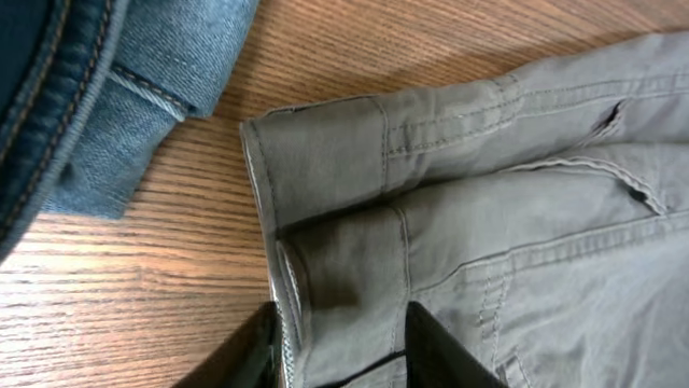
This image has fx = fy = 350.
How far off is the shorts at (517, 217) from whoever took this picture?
It's 15.0 cm away.
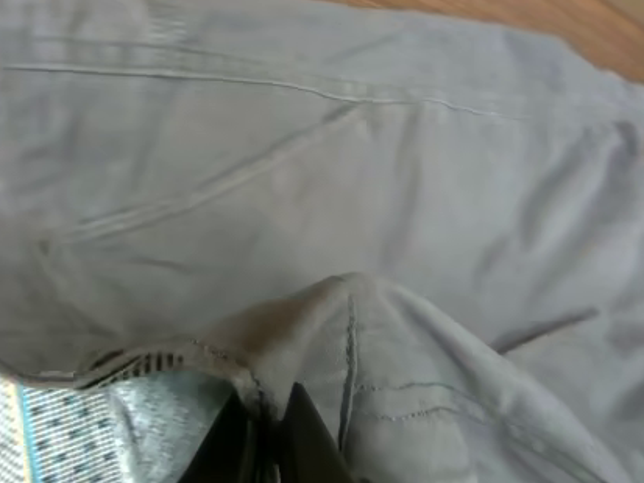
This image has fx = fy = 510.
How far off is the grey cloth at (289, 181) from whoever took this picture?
It's 20.2 cm away.
